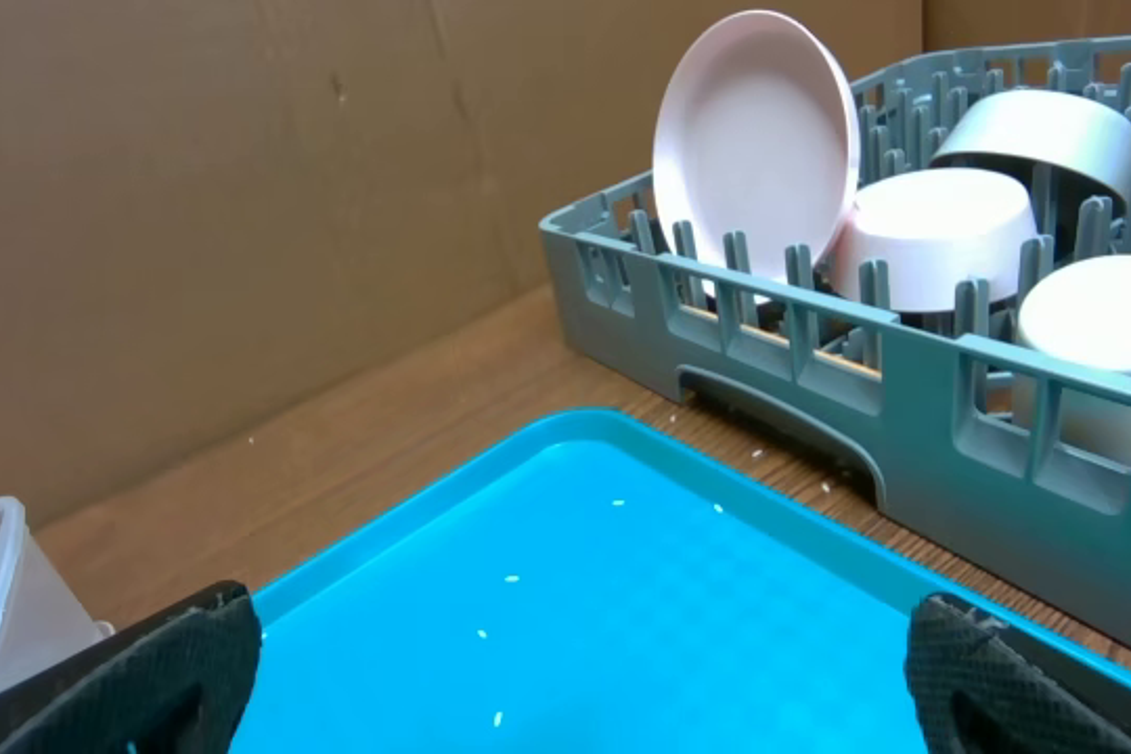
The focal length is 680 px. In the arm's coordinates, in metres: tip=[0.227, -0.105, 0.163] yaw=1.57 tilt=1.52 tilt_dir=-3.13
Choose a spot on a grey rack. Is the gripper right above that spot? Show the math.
Grey rack: at (1121, 541)
Where the gripper would land: below the image
Offset right in the image: about 0.161 m
Offset up in the image: about 0.112 m
Image right, in the arm's axes = (cos(yaw), sin(yaw)) = (cos(1.57), sin(1.57)) = (0.001, 1.000)
Image up, in the arm's axes = (-sin(yaw), cos(yaw)) = (-1.000, 0.001)
Move = offset right * image right + offset up * image up = 0.161 * (0.001, 1.000) + 0.112 * (-1.000, 0.001) = (-0.112, 0.161) m
Goal = tip + move = (0.227, -0.105) + (-0.112, 0.161) = (0.115, 0.056) m
Length of the move = sqrt((-0.112)^2 + 0.161^2) = 0.196 m
Lined up (within 0.02 m)? 0.196 >= 0.02, so no
